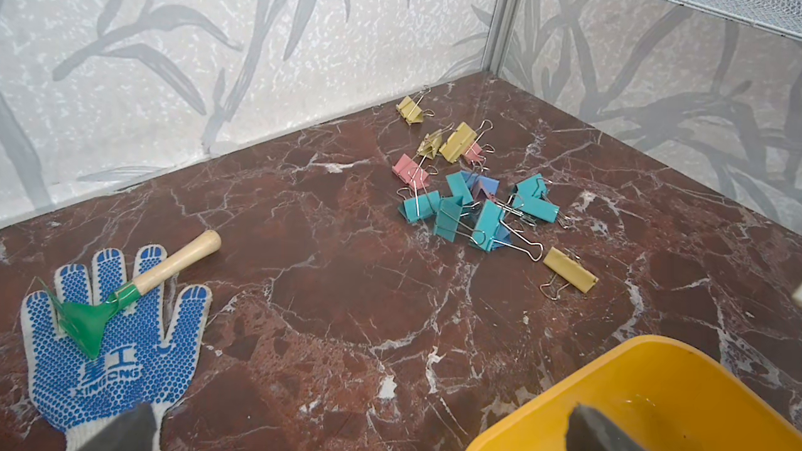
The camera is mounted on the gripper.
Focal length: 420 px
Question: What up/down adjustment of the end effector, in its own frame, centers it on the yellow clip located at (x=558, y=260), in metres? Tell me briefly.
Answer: You'd move 0.189 meters down.

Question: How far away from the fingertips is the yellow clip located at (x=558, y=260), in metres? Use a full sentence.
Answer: The gap between the jaw tips and the yellow clip located at (x=558, y=260) is about 0.437 meters.

